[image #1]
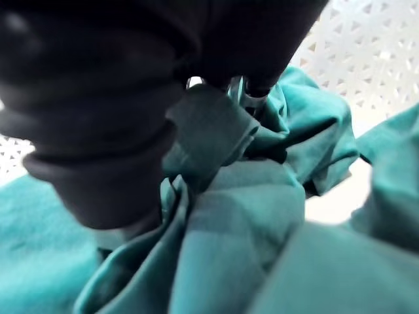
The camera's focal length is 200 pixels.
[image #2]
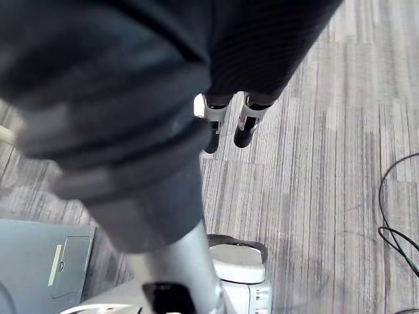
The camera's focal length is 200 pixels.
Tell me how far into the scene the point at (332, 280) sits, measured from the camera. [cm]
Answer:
around 50.3 cm
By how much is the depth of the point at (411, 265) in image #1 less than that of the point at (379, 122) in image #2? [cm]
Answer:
51.1 cm
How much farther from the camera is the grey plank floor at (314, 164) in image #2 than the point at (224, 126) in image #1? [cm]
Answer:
50.3 cm
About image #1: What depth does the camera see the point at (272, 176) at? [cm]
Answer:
around 11.3 cm
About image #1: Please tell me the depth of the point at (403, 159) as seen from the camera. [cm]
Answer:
around 12.2 cm
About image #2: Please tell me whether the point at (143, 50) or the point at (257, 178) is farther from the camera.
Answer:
the point at (257, 178)
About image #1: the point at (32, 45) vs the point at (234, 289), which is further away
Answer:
the point at (234, 289)
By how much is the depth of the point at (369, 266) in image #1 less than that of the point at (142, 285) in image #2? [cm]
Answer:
2.6 cm
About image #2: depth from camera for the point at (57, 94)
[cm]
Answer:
around 5.8 cm
